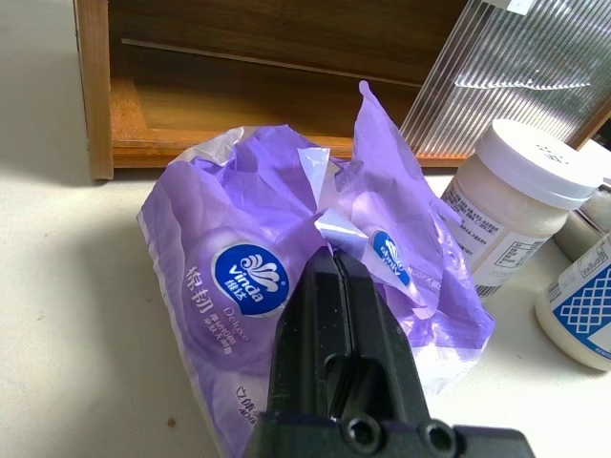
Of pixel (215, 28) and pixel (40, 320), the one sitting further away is pixel (215, 28).
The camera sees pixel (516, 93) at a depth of eleven inches.
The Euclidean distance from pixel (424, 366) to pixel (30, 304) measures six inches.
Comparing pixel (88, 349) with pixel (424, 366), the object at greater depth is pixel (88, 349).
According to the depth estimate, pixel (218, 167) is five inches from the camera.
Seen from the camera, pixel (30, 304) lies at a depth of six inches.
